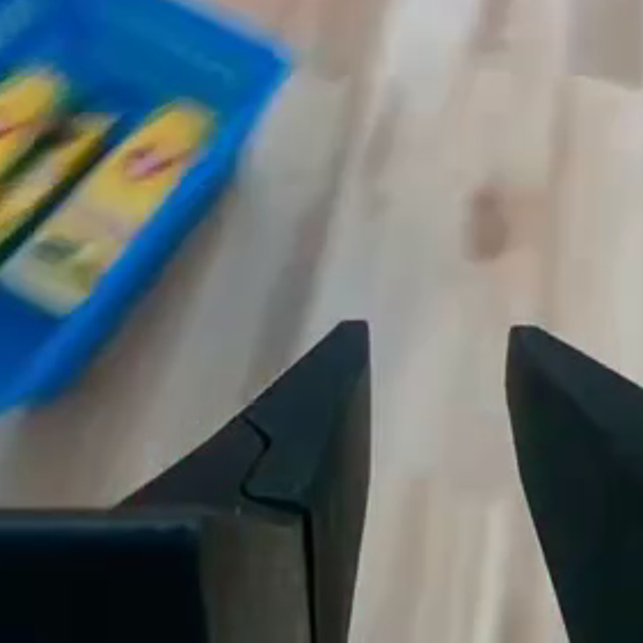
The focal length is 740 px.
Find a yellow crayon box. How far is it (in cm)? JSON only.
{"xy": [56, 268], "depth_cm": 25.9}
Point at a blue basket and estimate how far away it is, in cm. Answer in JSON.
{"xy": [60, 12], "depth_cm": 28.5}
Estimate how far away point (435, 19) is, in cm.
36.5
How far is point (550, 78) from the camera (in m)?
0.357
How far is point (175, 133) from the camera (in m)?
0.287
